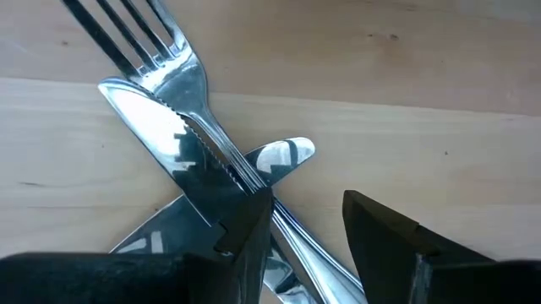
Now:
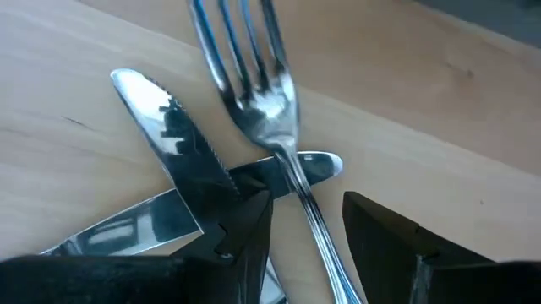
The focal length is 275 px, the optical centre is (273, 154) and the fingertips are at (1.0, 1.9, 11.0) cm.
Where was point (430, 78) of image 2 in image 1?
[357, 51]
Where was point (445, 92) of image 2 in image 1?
[376, 61]
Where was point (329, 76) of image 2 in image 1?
[257, 77]
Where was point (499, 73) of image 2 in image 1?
[422, 28]
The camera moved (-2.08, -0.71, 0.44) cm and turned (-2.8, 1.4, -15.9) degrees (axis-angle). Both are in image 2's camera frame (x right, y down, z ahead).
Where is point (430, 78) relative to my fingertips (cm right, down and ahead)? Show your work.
In image 1: (357, 51)
Lens distortion: small
Corrected for the turn = (357, 51) rotated by (2.8, -1.4, 15.9) degrees = (378, 63)
Shift in x = 378 - 430 = -52 px
Pixels from centre = 378 - 273 = 105 px
Depth = (focal length * move right - pixels from centre * move ahead) / shift = (275 * (-2.08) - 105 * 0.44) / (-52) = (-572 - 46.2) / (-52) = -618.2 / (-52) = 11.9 cm
Right of the camera ~ 6.9 cm
Down from the camera ~ -3.4 cm
From the fingertips = (right, down, depth) - fingertips = (6.9, -3.4, 11.9) - (1.0, 1.9, 11.0) = (5.9, -5.3, 0.9) cm
Between the fingers? no
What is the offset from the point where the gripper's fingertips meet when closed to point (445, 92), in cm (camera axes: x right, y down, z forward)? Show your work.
In image 1: (376, 61)
Lens distortion: small
Corrected for the turn = (376, 61) rotated by (2.8, -1.4, 15.9) degrees = (393, 78)
Shift in x = 393 - 445 = -52 px
Pixels from centre = 393 - 273 = 120 px
Depth = (focal length * move right - pixels from centre * move ahead) / shift = (275 * (-2.08) - 120 * 0.44) / (-52) = (-572 - 52.8) / (-52) = -624.8 / (-52) = 12.0 cm
Right of the camera = (x - centre x) * depth / focal length = (445 - 273) * 12.0 / 275 = 7.5 cm
Down from the camera = (y - centre y) * depth / focal length = (92 - 154) * 12.0 / 275 = -2.7 cm
From the fingertips = (right, down, depth) - fingertips = (7.5, -2.7, 12.0) - (1.0, 1.9, 11.0) = (6.5, -4.6, 1.0) cm
Between the fingers? no
